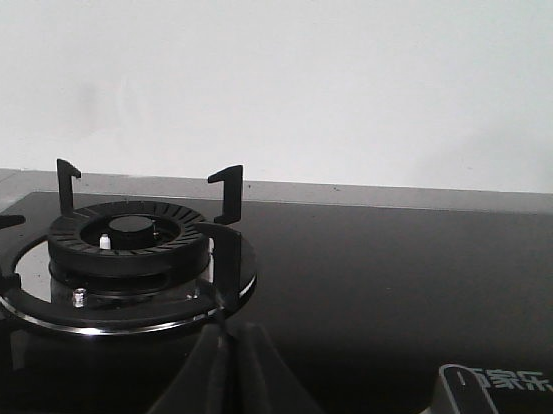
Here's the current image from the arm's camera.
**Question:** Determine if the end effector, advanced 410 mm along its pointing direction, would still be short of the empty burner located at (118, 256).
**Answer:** No.

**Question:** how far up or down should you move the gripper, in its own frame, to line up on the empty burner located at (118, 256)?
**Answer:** Down: 52 mm.

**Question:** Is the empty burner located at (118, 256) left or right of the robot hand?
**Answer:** Left.

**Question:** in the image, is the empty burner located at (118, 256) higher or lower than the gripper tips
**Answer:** Higher.

